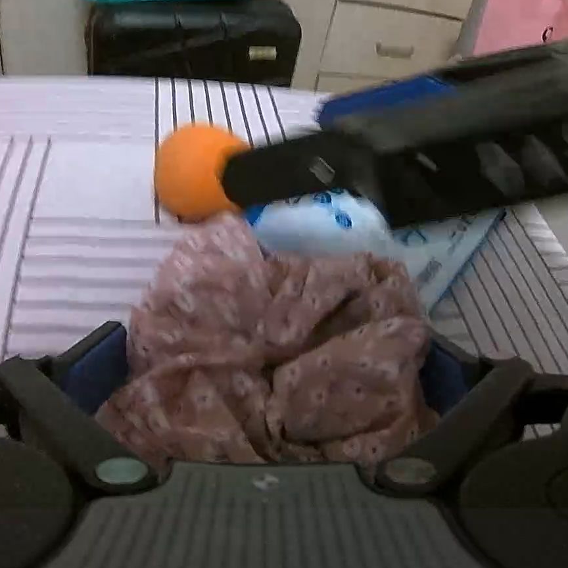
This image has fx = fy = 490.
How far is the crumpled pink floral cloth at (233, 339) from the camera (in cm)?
12.6
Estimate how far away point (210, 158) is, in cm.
18.8
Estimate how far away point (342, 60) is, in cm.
105.6
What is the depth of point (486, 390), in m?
0.079
